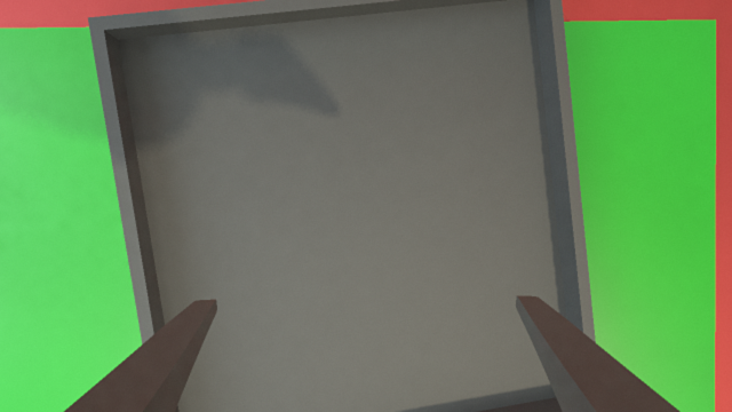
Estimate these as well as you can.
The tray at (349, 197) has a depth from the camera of 10.8 inches.
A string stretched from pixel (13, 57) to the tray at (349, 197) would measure 7.3 inches.
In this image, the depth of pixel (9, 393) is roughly 10.5 inches.
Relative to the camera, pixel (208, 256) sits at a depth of 10.6 inches.
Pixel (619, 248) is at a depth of 11.7 inches.
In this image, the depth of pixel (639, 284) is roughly 11.8 inches.
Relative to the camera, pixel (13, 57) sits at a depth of 10.1 inches.
